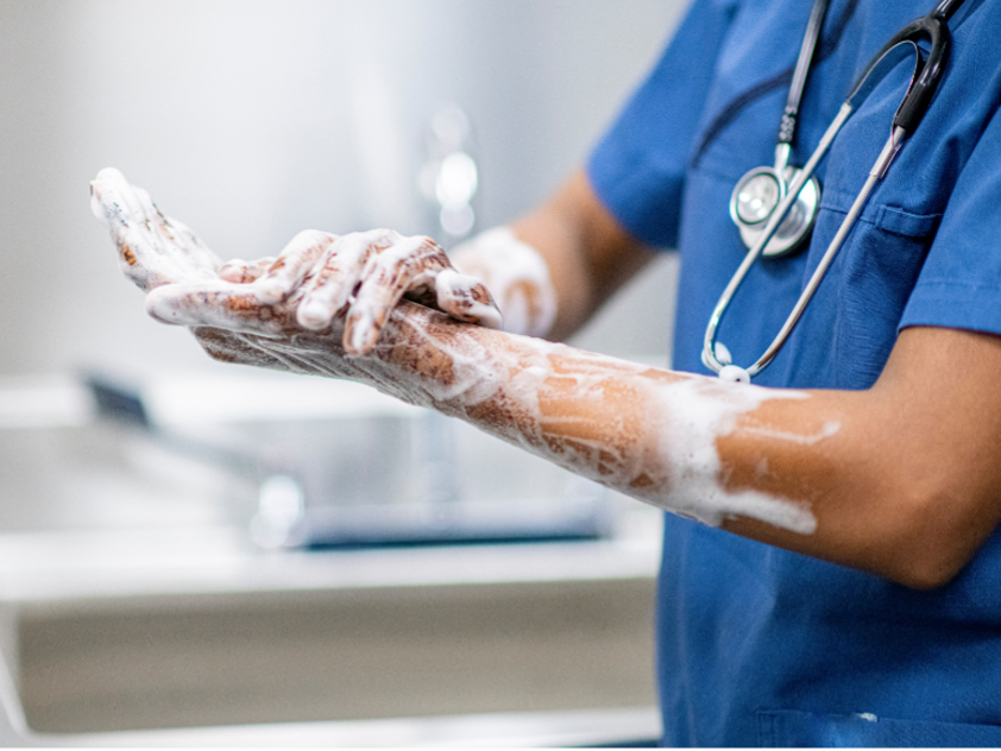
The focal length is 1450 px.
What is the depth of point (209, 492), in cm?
122.0
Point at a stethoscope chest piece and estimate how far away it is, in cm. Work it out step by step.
Position in the image: (765, 203)
Endpoints: (736, 185), (807, 232)
Apparent size = √((807 − 736)² + (232 − 185)²) = 85 px
Actual size ≈ 4.2 cm
Depth = focal length × actual size ÷ apparent size = 1450 × 4.2 ÷ 85 = 71.6 cm
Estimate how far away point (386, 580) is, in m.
1.128
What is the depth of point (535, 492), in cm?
124.5
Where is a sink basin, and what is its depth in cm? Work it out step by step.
Position in the image: (325, 655)
Endpoints: (8, 661), (652, 644)
Apparent size = √((652 − 8)² + (661 − 644)²) = 644 px
Actual size ≈ 51.4 cm
Depth = focal length × actual size ÷ apparent size = 1450 × 51.4 ÷ 644 = 115.7 cm
